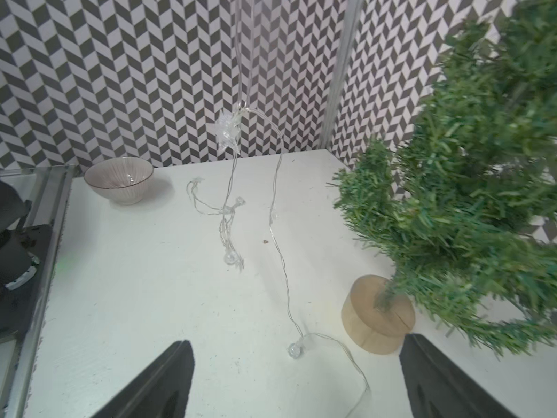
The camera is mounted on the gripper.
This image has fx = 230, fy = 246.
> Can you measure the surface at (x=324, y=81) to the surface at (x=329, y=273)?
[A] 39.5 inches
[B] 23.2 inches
B
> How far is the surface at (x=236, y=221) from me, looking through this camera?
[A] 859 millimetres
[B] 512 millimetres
B
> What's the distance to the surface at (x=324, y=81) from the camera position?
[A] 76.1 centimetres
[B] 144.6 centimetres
A
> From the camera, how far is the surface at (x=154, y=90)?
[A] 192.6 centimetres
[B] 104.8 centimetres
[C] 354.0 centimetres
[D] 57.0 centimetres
D
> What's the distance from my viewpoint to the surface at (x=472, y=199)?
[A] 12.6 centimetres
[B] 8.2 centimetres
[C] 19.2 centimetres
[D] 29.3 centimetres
C
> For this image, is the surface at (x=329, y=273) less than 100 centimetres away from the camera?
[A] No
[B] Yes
B
